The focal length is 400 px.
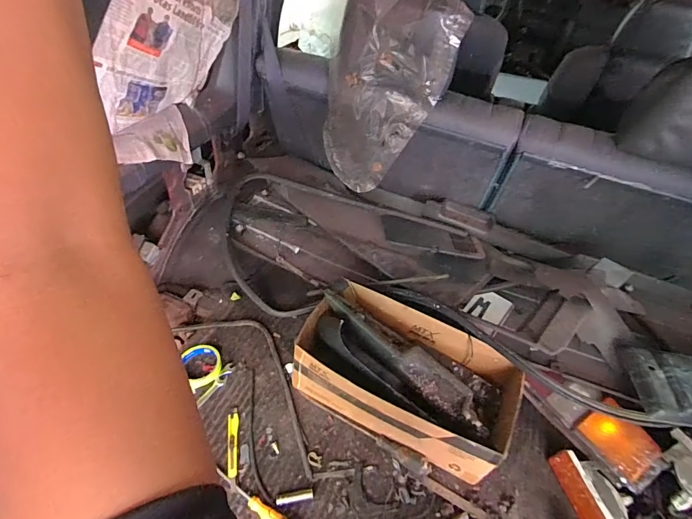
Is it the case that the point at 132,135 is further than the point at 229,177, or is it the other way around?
the point at 229,177

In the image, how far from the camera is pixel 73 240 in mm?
182

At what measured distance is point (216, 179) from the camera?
1.106 m

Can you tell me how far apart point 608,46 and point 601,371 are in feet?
3.971

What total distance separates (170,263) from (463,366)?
75.1 cm

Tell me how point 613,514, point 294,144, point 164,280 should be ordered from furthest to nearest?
point 294,144, point 164,280, point 613,514

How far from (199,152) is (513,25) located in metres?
1.885

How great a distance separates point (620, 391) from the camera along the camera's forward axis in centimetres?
77.7

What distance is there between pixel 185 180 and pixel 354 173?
43.2cm

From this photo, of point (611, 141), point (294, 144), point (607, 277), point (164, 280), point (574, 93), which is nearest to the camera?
point (611, 141)

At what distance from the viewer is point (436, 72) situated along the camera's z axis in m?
0.803

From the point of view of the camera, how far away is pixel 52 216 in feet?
0.576

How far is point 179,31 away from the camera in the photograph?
75.4 cm

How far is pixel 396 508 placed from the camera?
707 mm

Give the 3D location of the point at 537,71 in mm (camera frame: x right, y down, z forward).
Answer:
(1049, -1031, 2190)

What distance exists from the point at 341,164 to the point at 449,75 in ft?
1.069

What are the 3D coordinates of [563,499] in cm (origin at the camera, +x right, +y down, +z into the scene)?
(40.6, 44.8, 74.4)

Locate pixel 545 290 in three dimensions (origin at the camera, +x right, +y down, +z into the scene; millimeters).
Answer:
(459, 70, 919)

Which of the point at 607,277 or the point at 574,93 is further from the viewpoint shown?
the point at 574,93

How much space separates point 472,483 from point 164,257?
849mm

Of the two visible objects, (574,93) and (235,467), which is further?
(574,93)

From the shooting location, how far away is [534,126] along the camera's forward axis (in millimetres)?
824

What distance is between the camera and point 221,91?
991 mm
